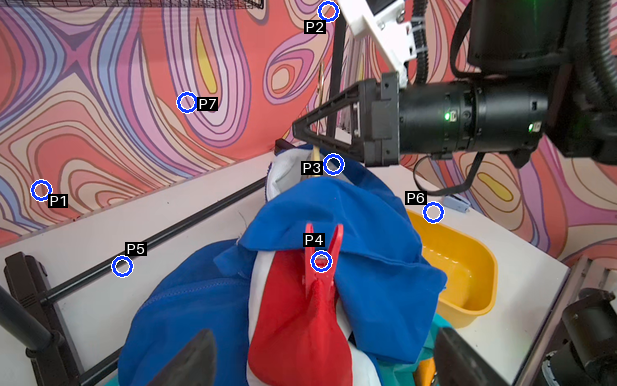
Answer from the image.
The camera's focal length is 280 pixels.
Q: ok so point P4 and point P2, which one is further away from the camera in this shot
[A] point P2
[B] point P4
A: [A]
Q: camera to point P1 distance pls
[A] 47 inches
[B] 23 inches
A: [B]
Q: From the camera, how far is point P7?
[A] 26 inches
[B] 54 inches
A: [A]
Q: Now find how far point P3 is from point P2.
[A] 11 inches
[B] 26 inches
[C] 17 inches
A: [B]
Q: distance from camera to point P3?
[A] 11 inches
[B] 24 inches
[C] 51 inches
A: [A]
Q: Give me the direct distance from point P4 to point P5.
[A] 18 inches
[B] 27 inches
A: [A]
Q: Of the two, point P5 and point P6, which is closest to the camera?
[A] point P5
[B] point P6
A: [A]
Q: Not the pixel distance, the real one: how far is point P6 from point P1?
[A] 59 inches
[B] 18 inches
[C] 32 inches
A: [C]
